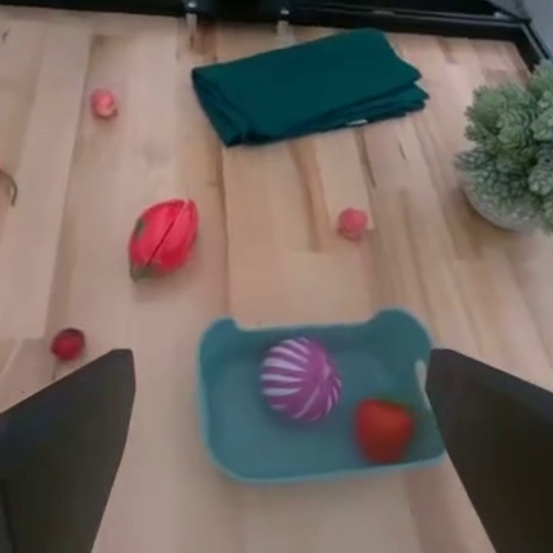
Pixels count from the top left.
> Width across the purple striped ball, please. A rough figure will do.
roughly 0.05 meters
> How long would a straight line from the teal tupperware at [268, 450] to the purple striped ball at [298, 374] be? A rough figure will do.
roughly 0.06 meters
